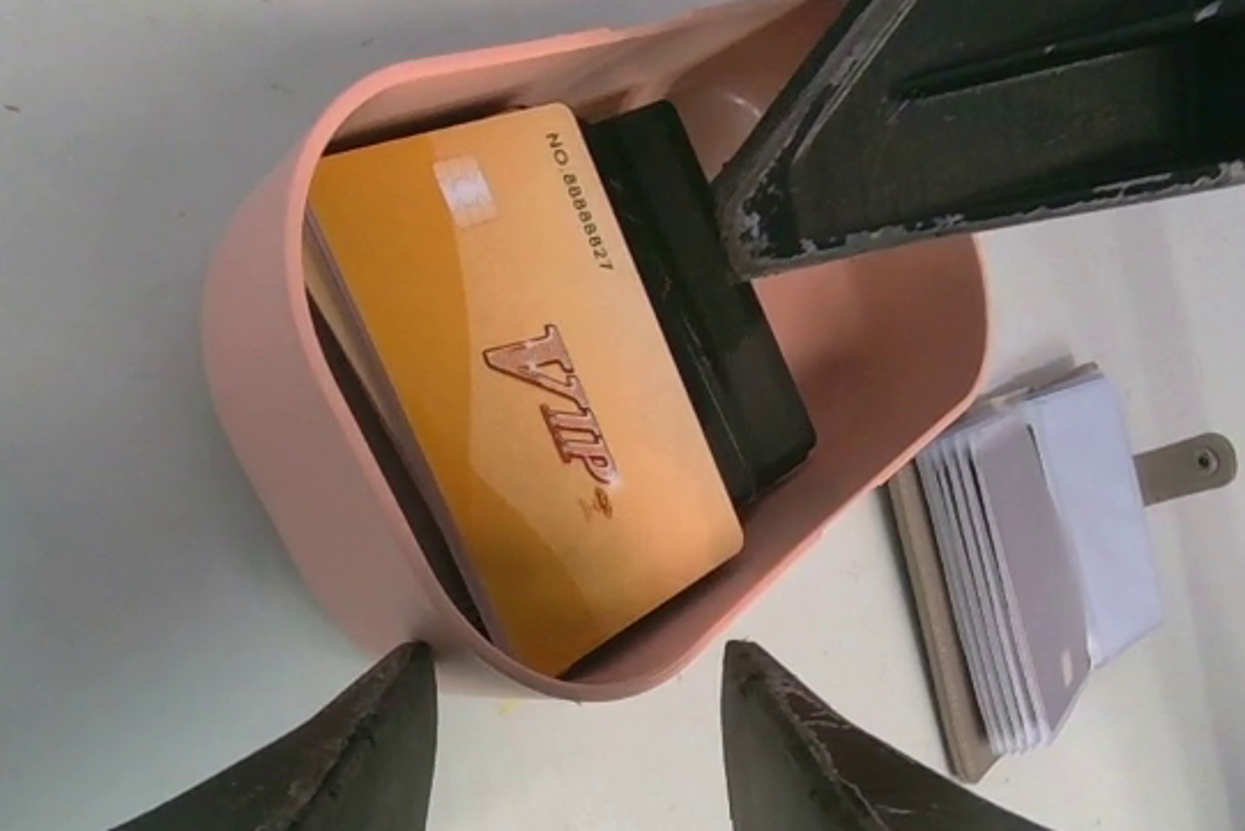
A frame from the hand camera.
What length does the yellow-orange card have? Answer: 8.6 centimetres
